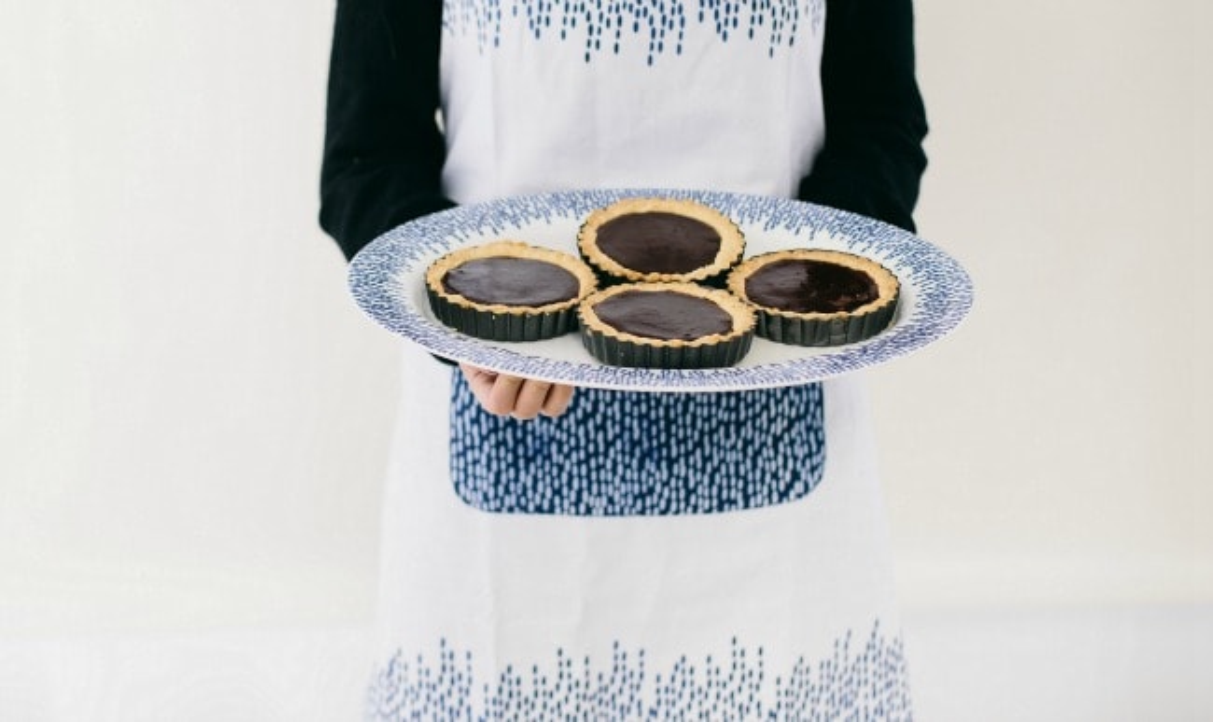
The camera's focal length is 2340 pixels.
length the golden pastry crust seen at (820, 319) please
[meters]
0.10 meters
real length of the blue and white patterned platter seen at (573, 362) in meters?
0.37 meters
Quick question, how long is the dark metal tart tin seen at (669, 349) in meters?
0.10 meters
